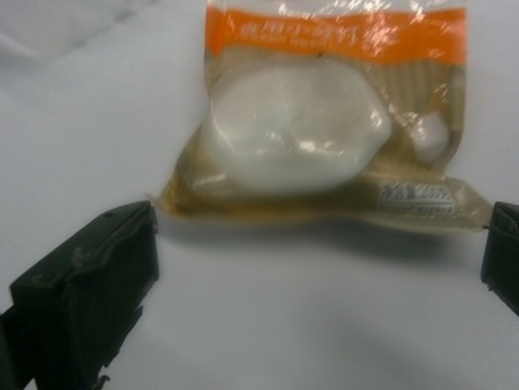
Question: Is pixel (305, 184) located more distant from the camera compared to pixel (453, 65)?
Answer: no

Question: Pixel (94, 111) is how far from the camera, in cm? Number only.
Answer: 22.8

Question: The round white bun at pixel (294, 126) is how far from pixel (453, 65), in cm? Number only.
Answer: 10.1

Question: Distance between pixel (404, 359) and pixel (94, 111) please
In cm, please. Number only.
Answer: 21.9

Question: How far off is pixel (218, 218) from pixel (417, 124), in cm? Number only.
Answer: 10.5

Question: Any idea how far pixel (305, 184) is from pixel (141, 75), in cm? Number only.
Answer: 15.9

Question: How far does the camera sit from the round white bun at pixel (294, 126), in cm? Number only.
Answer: 15.9

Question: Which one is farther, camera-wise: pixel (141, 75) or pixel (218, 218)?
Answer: pixel (141, 75)

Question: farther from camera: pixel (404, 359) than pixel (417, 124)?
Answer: no

